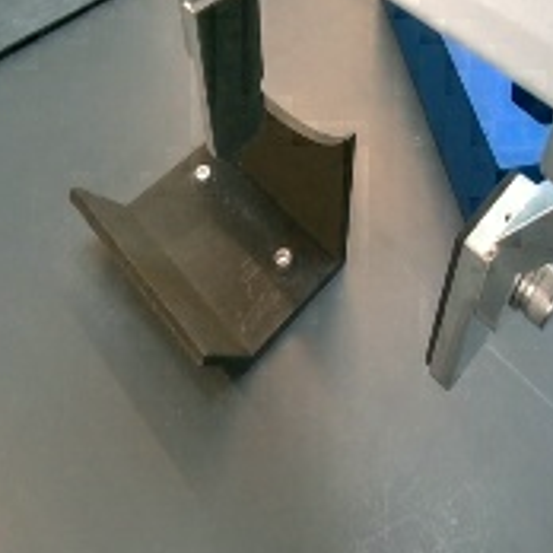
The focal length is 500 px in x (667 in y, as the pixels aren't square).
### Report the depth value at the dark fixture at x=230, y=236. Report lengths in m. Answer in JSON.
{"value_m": 0.308}

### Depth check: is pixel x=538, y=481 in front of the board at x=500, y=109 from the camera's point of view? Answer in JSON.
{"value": true}

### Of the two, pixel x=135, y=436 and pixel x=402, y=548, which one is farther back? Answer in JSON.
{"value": "pixel x=135, y=436"}

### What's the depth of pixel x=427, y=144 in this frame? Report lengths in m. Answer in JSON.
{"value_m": 0.352}

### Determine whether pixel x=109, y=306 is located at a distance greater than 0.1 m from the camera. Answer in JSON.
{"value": true}

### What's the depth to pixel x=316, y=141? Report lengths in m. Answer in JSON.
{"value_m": 0.262}

